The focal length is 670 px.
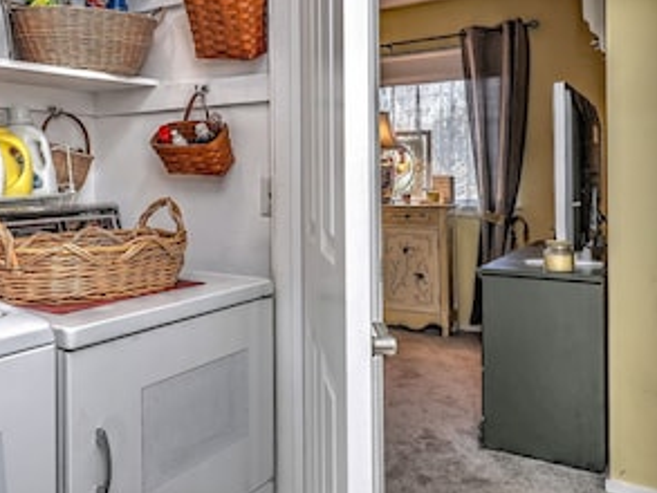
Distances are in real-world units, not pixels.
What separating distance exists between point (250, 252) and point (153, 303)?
1.66 feet

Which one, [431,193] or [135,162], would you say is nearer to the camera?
[135,162]

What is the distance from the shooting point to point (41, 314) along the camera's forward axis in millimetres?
1198

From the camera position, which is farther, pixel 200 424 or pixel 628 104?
pixel 628 104

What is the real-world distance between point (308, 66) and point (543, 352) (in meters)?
1.92

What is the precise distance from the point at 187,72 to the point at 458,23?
147 inches

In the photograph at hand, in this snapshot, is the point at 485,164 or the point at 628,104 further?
the point at 485,164

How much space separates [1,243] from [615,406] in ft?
7.49

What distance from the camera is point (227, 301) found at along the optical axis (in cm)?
157

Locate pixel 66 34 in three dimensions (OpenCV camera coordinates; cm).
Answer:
(-67, -54, 156)

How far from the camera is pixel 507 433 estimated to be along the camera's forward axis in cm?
304

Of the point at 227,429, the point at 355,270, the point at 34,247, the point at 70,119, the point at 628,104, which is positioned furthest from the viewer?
the point at 628,104

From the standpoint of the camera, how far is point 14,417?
1.05 metres

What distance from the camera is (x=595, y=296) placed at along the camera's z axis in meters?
2.89

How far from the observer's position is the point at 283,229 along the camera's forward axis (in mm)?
1753

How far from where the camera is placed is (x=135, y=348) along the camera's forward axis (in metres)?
1.29

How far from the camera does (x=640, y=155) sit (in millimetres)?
2577

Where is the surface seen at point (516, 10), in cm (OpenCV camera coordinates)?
(130, -170, 494)

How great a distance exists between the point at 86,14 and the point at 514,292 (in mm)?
2110

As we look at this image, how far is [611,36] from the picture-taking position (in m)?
2.57

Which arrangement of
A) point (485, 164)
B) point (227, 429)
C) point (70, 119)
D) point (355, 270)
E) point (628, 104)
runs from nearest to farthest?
1. point (355, 270)
2. point (227, 429)
3. point (70, 119)
4. point (628, 104)
5. point (485, 164)

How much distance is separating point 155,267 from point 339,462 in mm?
654

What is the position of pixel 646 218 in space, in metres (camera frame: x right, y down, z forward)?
(1.08, -0.12, 2.61)
